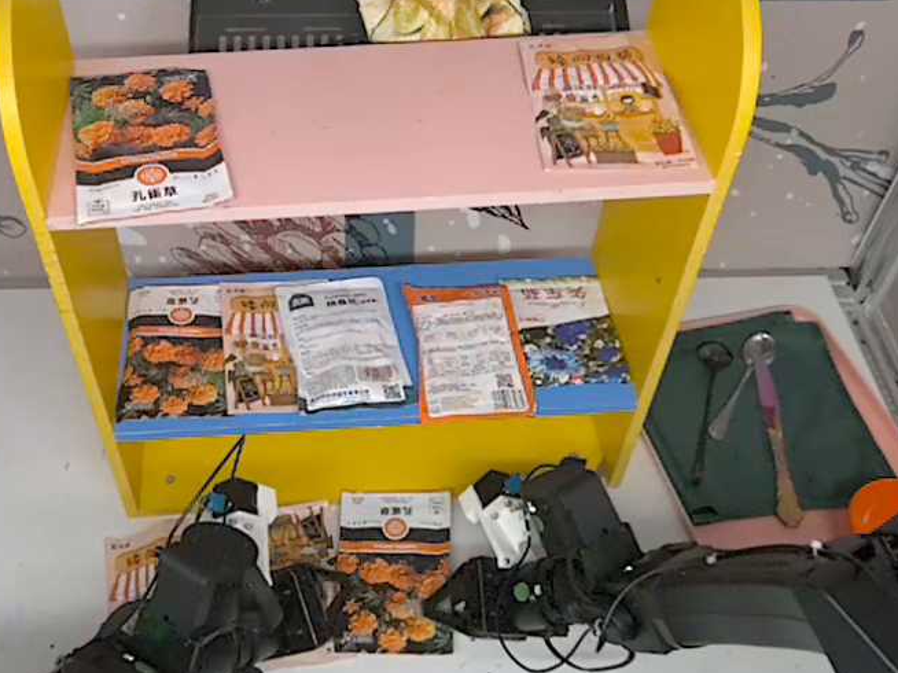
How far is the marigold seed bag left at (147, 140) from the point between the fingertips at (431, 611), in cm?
49.9
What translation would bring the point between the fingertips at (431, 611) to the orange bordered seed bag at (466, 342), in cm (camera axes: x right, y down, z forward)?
3.7, -25.4, 4.0
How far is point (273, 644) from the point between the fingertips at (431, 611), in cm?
21.5
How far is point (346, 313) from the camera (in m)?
0.997
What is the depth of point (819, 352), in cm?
114.0
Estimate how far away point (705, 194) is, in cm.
74.0
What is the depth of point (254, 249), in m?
1.260
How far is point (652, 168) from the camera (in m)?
0.745
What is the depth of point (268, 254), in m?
1.262
